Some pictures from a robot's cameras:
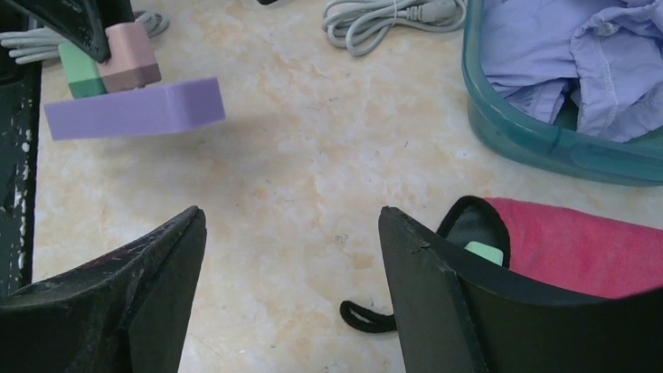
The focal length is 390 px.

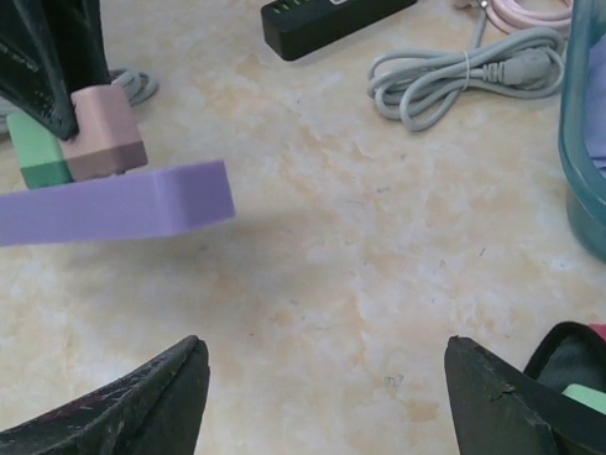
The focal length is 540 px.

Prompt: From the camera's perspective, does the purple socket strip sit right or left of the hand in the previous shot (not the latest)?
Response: left

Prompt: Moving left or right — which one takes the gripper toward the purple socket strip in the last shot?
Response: left

